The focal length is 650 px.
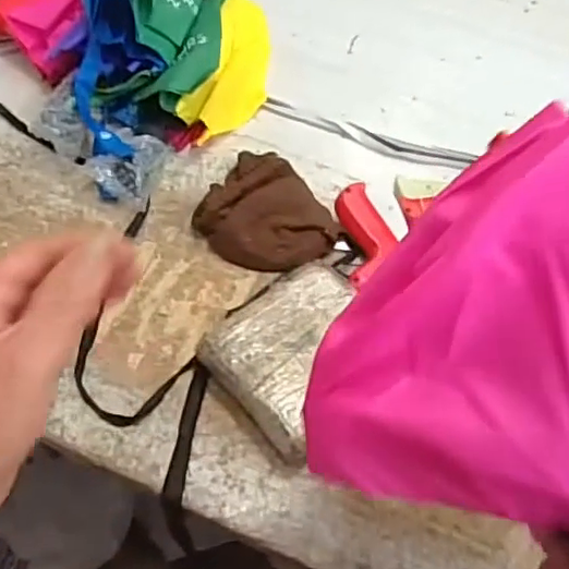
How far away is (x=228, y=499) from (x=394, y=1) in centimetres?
70.0

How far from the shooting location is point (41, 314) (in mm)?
241

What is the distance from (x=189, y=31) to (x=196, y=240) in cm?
25.1

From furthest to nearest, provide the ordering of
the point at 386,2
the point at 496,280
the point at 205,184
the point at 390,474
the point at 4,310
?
the point at 386,2 → the point at 205,184 → the point at 390,474 → the point at 496,280 → the point at 4,310

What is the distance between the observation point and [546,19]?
0.93 metres

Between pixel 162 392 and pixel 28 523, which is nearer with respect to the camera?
pixel 162 392

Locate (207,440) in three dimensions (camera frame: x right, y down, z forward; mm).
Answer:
(-62, 126, 526)

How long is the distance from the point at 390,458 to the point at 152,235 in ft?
1.28

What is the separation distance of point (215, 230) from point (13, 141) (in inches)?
10.47

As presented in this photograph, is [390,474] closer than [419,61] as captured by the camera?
Yes

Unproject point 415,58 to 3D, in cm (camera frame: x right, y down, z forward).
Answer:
(17.2, -29.6, 83.6)

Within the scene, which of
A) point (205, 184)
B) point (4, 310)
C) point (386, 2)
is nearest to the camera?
point (4, 310)

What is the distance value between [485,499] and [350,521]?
223 millimetres

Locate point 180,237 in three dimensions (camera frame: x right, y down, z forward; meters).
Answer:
(-0.104, -0.048, 0.640)

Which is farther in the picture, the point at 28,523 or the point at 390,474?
the point at 28,523

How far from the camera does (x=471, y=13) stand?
88.3 cm

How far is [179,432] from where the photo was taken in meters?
0.53

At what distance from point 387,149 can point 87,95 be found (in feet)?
1.09

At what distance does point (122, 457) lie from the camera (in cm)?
51.6

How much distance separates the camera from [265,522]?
0.50 meters

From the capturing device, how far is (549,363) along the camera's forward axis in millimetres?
278

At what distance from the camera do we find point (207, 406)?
54.3 cm

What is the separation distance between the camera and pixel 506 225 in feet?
0.88
